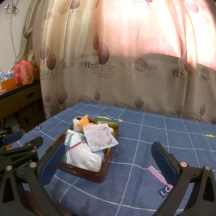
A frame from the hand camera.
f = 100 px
> Please tell me the depth of the red cuff seen at (80, 144) as seen from the camera.
230 mm
> Tell me the distance between the camera and the white floral pouch seen at (99, 136).
286 mm
> In this picture, how far from the camera is the dark red tin box seen at (97, 177)?
197 mm
> What's the range from the camera to the orange soft toy seen at (84, 123)?
330 mm
